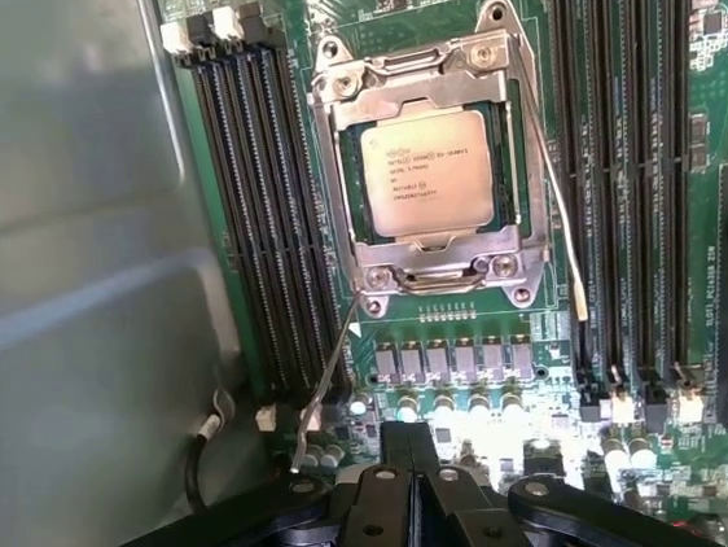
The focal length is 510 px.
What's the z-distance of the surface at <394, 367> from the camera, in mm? The surface at <394, 367> sits about 199 mm away.
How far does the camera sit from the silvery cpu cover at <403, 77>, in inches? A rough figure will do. The silvery cpu cover at <403, 77> sits about 7 in away.
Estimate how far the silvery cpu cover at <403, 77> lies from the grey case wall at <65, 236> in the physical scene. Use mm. Roughly 114 mm in a straight line.
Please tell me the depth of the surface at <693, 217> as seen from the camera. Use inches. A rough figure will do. Roughly 6 in from the viewpoint.
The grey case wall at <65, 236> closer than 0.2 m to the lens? Yes.
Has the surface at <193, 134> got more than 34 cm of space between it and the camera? No.
